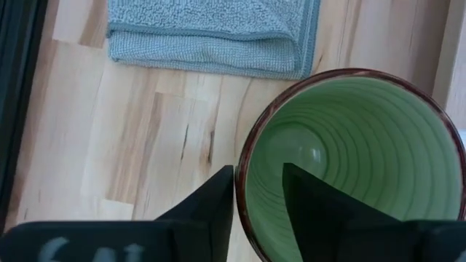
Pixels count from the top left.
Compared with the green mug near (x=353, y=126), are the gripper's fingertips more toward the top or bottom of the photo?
The gripper's fingertips are nearer the bottom of the photo than the green mug near (x=353, y=126).
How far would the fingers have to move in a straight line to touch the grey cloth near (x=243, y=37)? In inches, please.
approx 4.2 inches
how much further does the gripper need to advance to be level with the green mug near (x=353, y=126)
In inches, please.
Approx. 1.1 inches.
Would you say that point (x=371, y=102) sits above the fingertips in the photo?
Yes.
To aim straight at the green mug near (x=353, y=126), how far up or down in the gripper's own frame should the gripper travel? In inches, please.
Roughly 0.6 inches up.
